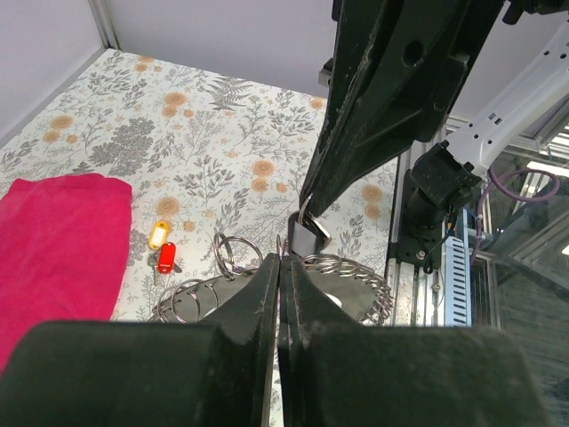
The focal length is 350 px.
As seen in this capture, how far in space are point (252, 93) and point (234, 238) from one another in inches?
14.83

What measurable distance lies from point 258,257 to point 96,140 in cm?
38.9

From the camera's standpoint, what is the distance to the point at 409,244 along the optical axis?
22.10 inches

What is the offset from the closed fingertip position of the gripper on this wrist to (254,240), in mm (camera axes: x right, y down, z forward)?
(-47, 17, 402)

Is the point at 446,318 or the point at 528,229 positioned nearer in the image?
the point at 446,318

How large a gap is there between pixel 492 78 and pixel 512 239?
53.2 centimetres

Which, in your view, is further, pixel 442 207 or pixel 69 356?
pixel 442 207

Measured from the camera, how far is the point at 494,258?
113.6 cm

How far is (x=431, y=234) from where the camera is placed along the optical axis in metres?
0.57

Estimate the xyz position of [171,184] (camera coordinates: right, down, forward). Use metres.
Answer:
(-0.200, -0.058, 0.599)

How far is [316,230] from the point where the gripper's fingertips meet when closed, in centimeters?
3.4

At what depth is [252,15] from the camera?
715 mm

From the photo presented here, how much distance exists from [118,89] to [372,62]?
0.73 metres

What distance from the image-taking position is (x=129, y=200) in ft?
1.83

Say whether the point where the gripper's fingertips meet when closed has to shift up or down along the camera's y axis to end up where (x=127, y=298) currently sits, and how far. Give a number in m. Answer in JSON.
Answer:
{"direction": "down", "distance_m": 0.094}

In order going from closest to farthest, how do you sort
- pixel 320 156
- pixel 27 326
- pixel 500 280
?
pixel 320 156
pixel 27 326
pixel 500 280

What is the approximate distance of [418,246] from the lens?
0.56 meters

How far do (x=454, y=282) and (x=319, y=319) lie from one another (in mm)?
530

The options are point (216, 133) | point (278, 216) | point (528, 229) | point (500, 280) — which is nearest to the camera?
point (278, 216)

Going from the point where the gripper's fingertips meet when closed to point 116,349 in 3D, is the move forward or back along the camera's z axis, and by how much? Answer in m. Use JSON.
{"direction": "back", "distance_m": 0.118}

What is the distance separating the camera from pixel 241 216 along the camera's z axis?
1.883ft

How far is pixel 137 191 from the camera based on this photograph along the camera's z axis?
1.919ft

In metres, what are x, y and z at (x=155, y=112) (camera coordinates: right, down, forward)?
(-0.267, -0.215, 0.699)

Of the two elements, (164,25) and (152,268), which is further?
(164,25)

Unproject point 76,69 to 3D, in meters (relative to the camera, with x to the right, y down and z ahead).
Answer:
(-0.468, -0.330, 0.759)

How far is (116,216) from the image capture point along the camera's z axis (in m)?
0.53

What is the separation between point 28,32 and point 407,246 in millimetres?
797
